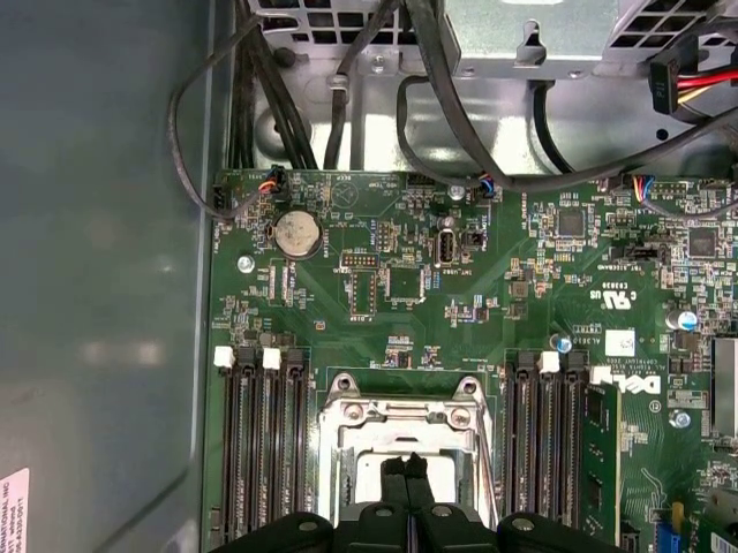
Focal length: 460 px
**I'd like the distance from the camera to point <231, 361>.
Options: 193 mm | 846 mm | 404 mm**
193 mm

**What's the camera depth reading for point <243, 86>?
Options: 153 mm | 225 mm | 70 mm | 103 mm**
225 mm

**Tell me the distance from the viewpoint to point <122, 460>.
Options: 145 mm | 83 mm | 27 mm | 48 mm**
145 mm

**Which one's further back, point <715, 216> or point <31, 239>?
Options: point <31, 239> | point <715, 216>**
point <715, 216>

**Is point <626, 167> more distant from the camera than 100 mm?
Options: No | Yes**
Yes

